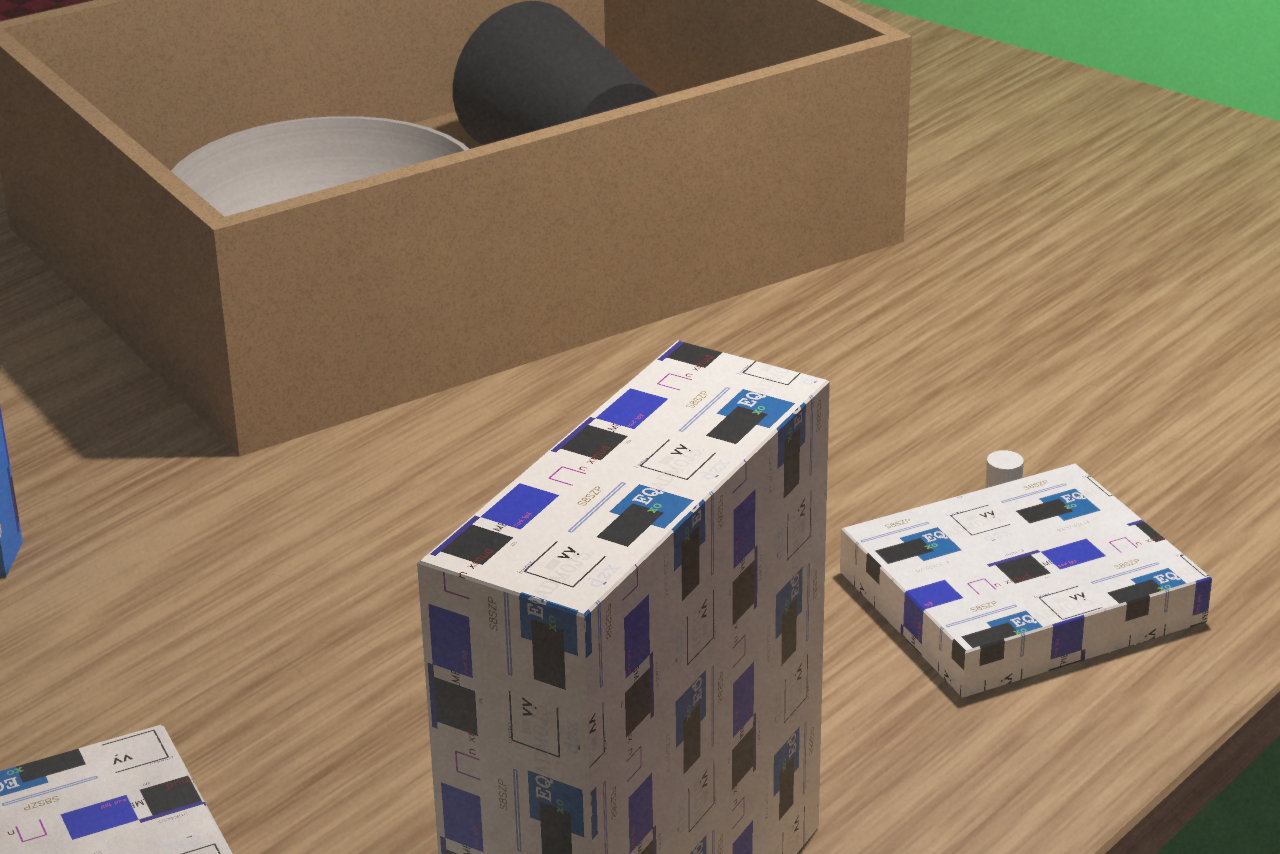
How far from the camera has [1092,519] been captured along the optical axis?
1.115 metres

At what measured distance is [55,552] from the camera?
3.771ft

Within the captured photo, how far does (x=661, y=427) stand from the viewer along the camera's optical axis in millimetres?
850

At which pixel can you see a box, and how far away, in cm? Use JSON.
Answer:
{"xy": [1023, 578], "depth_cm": 107.7}

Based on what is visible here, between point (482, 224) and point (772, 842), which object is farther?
point (482, 224)

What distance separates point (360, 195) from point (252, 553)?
177 mm

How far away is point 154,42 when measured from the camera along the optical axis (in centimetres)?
142.6

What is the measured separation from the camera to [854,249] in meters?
1.385

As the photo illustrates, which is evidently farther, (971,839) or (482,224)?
(482,224)

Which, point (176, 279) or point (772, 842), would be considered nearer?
point (772, 842)

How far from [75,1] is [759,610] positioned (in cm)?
309.7

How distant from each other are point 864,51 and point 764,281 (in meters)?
0.132

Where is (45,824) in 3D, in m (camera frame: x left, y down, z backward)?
(0.222, 0.148, -0.955)

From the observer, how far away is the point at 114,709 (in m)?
1.048

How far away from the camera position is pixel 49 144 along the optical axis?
52.28 inches

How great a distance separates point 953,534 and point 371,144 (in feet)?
1.527

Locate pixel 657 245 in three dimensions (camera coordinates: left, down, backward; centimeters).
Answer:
(-0.9, -9.3, -130.6)

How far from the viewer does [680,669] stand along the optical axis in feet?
2.713
